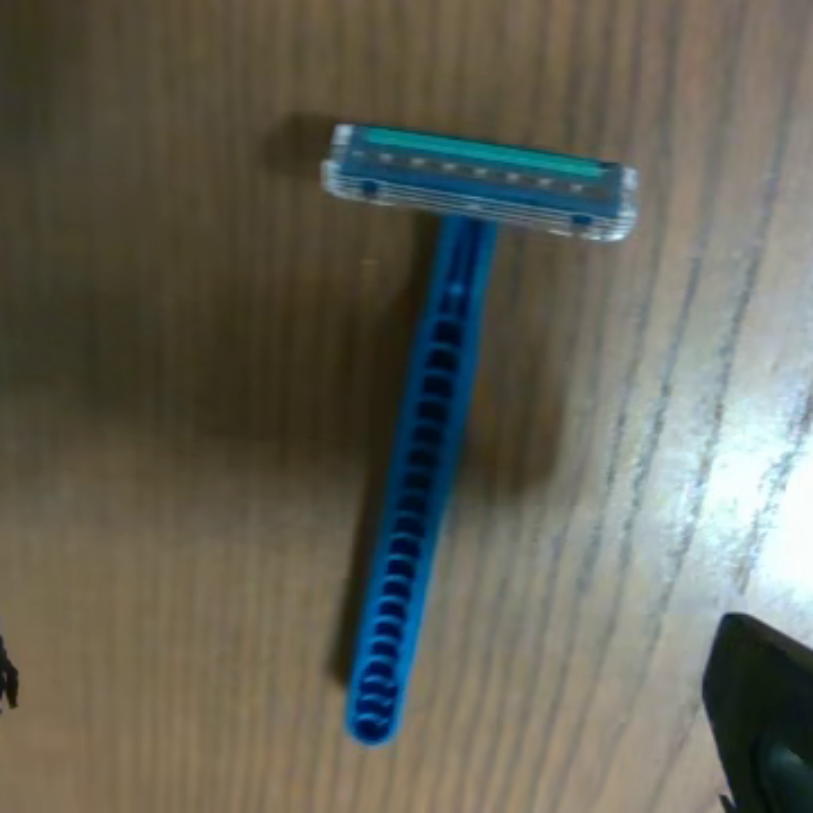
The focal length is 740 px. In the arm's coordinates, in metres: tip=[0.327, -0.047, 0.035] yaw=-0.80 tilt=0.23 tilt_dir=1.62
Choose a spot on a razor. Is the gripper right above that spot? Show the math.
Razor: at (434, 452)
Spot straight below the gripper: (383, 536)
Error right in the picture ~ 0.008 m
Error up in the picture ~ 0.016 m
Picture right, in the arm's axes = (cos(yaw), sin(yaw)) = (cos(-0.80), sin(-0.80)) = (0.697, -0.717)
Picture up, in the arm's axes = (-sin(yaw), cos(yaw)) = (0.717, 0.697)
Move = error right * picture right + error up * picture up = 0.008 * (0.697, -0.717) + 0.016 * (0.717, 0.697) = (0.017, 0.005) m
New position = tip + move = (0.327, -0.047) + (0.017, 0.005) = (0.344, -0.042) m
Length of the move = sqrt(0.017**2 + 0.005**2) = 0.018 m
Lined up (within 0.02 m)? 0.018 < 0.02, so yes
